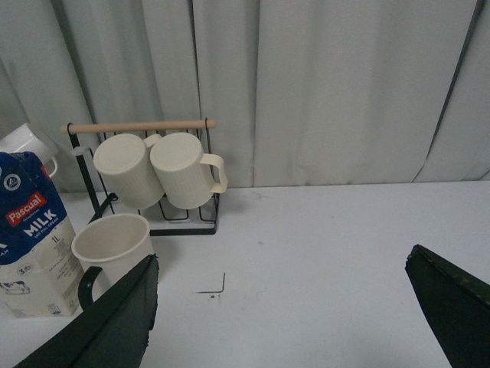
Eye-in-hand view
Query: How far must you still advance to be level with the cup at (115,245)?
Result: Approx. 263 mm
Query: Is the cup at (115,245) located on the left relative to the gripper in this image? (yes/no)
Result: Yes
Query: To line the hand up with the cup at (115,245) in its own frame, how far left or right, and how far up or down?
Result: 197 mm to the left / 224 mm down
